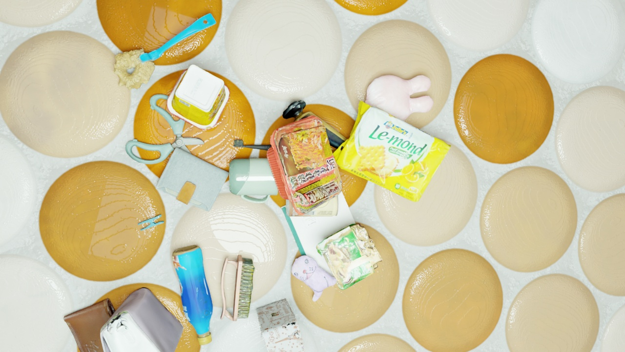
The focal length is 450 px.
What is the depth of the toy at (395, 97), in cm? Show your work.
Endpoints: (365, 101), (433, 101)
Real size ≈ 16.1 cm
Apparent size = 433 - 365 = 68 px
Distance = focal length · real size / apparent size = 450 · 16.1 / 68 = 106.5 cm
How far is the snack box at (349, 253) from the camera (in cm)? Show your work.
Endpoints: (337, 232), (364, 278)
Real size ≈ 12.1 cm
Apparent size = √((364 - 337)² + (278 - 232)²) = 53 px
Distance = focal length · real size / apparent size = 450 · 12.1 / 53 = 102.7 cm
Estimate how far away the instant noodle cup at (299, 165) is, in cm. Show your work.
Endpoints: (281, 127), (311, 215)
Real size ≈ 20.0 cm
Apparent size = √((311 - 281)² + (215 - 127)²) = 93 px
Distance = focal length · real size / apparent size = 450 · 20.0 / 93 = 96.8 cm
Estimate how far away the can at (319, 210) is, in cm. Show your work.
Endpoints: (285, 211), (338, 205)
Real size ≈ 12.0 cm
Apparent size = √((338 - 285)² + (211 - 205)²) = 53 px
Distance = focal length · real size / apparent size = 450 · 12.0 / 53 = 101.9 cm
